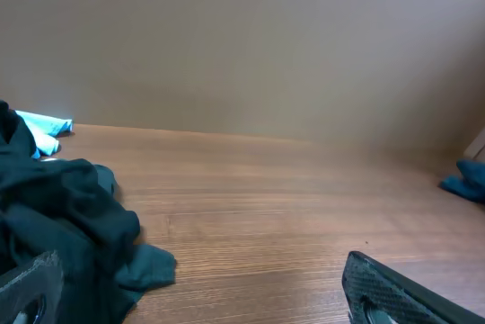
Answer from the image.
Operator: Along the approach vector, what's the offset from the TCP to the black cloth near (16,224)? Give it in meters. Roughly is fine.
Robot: Roughly 0.09 meters
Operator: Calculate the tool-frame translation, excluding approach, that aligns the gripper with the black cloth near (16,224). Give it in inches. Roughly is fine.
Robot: Left by 5 inches, then down by 2 inches
